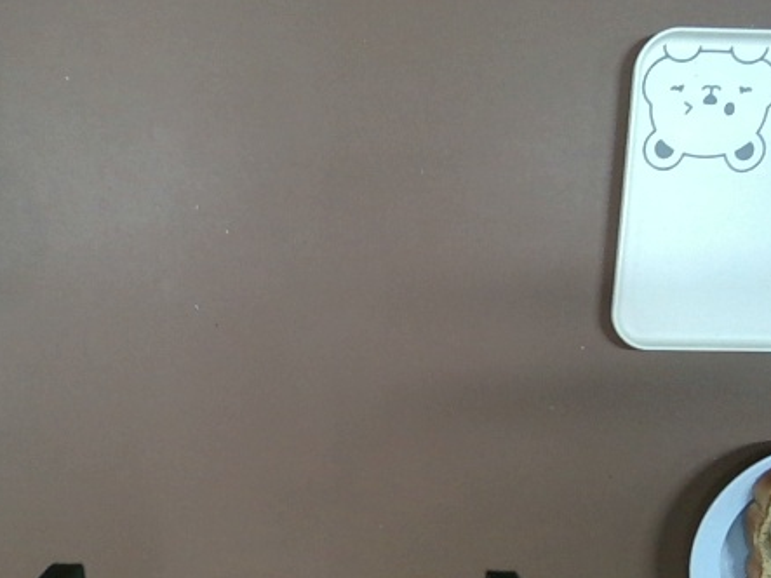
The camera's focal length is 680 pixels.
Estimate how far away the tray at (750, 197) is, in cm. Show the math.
Real size ≈ 26.9 cm
Opposite edges: (746, 30), (746, 349)
Size in pixels = 349 − 30 = 319 px
Depth = focal length × real size / size in pixels = 680 × 26.9 / 319 = 57.3 cm
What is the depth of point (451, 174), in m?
0.576
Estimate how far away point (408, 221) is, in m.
0.582
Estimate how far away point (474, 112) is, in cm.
56.6
